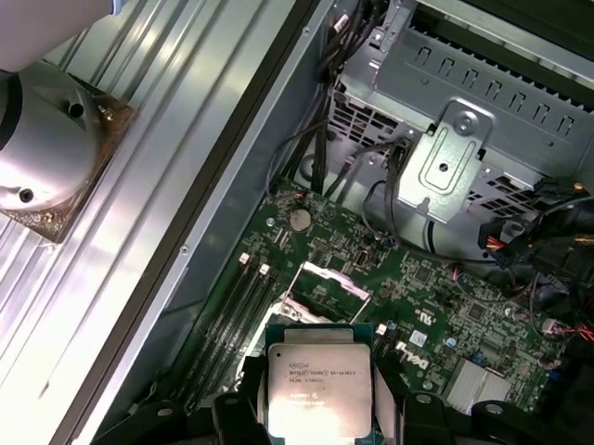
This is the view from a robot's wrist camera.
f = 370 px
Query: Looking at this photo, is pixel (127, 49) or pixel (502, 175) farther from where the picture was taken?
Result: Pixel (127, 49).
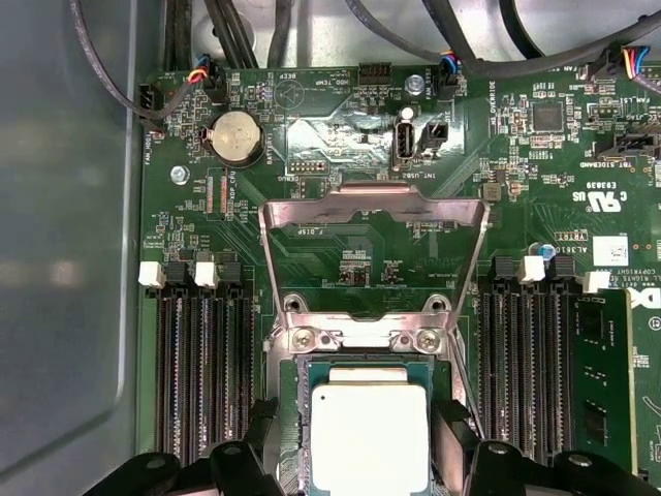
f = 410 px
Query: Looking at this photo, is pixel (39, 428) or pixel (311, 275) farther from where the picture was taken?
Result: Pixel (311, 275).
